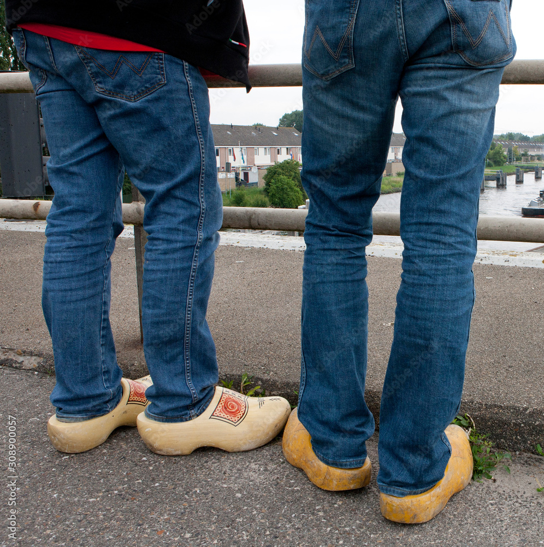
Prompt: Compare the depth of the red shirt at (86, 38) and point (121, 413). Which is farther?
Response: Probably point (121, 413).

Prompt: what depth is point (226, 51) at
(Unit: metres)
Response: It's about 1.927 m away.

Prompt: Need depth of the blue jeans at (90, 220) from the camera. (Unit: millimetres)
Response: I'd say 1966 mm.

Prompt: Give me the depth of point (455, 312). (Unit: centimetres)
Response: Maybe 167.3 cm.

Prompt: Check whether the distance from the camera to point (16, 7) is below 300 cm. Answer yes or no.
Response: yes

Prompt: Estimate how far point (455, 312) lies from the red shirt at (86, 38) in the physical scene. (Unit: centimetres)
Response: approx 107.0 cm

